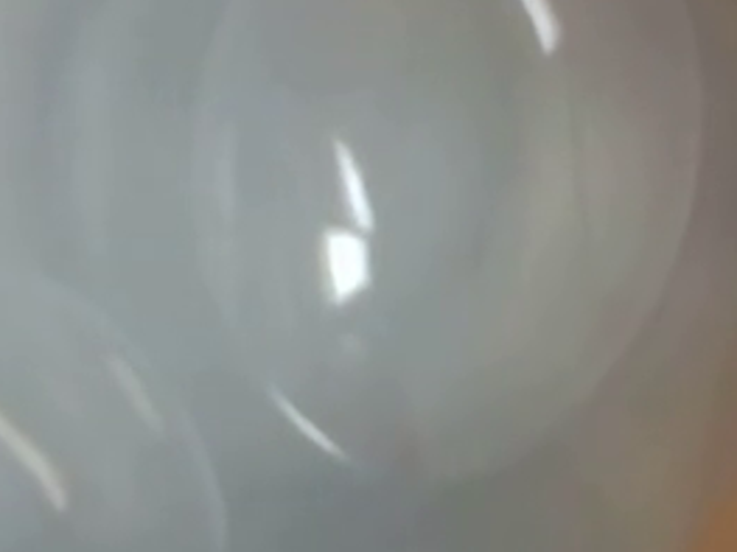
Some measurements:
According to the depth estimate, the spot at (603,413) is 13.6 cm from the camera.
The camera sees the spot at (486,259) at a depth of 13.1 cm.
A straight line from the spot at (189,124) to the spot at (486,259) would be 2.5 cm long.
